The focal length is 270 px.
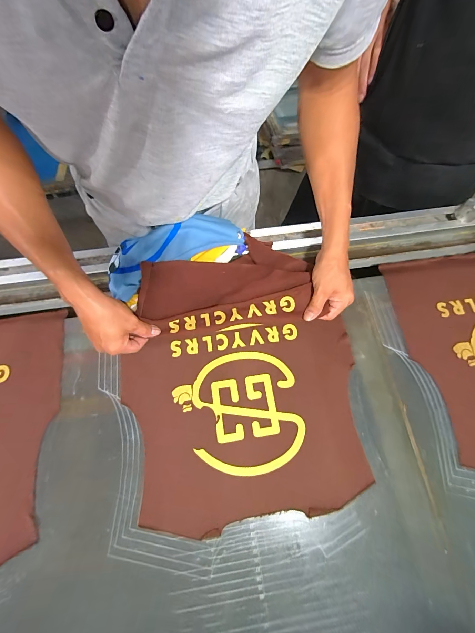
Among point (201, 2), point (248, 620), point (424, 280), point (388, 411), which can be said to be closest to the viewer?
point (201, 2)

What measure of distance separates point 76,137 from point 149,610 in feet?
1.861

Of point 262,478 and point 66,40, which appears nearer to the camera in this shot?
point 66,40

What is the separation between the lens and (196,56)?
0.671 feet

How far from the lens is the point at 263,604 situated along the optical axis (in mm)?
347

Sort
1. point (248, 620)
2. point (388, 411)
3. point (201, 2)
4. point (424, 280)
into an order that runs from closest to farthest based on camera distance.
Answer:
point (201, 2) → point (248, 620) → point (388, 411) → point (424, 280)

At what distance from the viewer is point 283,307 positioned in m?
0.467

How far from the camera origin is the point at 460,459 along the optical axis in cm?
40.6

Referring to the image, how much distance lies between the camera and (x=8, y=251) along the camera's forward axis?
1.341 m

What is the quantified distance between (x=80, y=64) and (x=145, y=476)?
464mm

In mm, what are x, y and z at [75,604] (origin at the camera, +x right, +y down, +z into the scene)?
(-208, 370, 342)

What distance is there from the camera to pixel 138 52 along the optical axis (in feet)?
0.619

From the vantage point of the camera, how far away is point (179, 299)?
443 mm

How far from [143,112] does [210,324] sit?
298mm

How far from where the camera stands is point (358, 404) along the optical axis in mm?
433

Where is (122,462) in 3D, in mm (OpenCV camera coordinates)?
(-173, 220, 402)

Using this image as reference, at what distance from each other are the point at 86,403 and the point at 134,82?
0.424m

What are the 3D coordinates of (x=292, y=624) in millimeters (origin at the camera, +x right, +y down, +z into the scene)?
(70, 392, 340)

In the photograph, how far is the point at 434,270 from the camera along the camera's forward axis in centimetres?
51.1

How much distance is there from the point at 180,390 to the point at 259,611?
0.302 m

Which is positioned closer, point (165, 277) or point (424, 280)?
point (165, 277)

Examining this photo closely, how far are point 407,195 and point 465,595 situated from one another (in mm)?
659

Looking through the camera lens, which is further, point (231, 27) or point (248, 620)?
point (248, 620)
